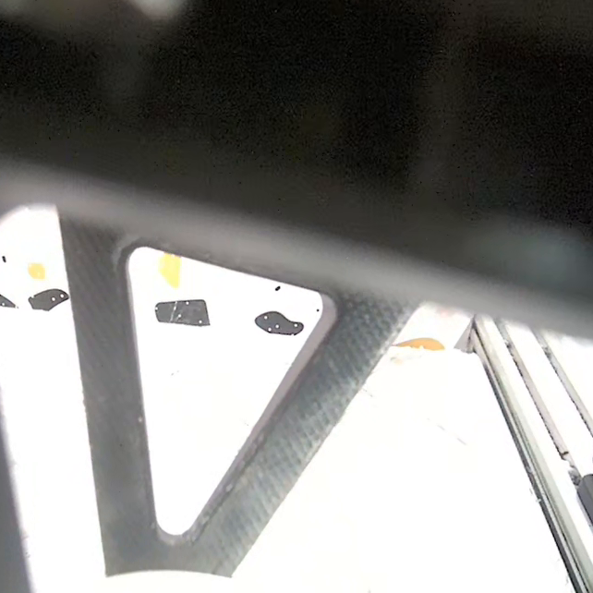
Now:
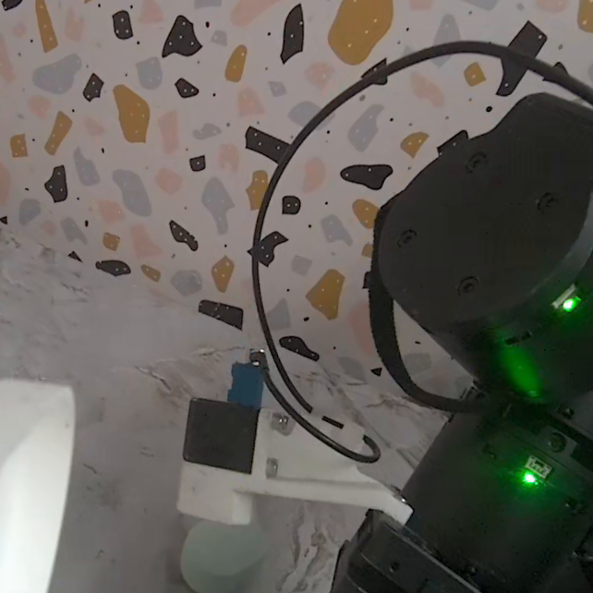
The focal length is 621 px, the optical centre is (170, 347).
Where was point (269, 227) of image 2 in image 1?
hidden
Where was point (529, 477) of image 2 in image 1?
moved
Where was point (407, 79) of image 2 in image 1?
out of view
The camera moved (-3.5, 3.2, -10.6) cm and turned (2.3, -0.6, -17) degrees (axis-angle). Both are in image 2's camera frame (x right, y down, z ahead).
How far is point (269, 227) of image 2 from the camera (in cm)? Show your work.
In image 1: hidden, so can't triangulate
Depth by eye ≈ 70.2 cm
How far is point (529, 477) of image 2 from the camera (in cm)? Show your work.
In image 1: it moved, so can't triangulate
Depth by eye ≈ 20.6 cm
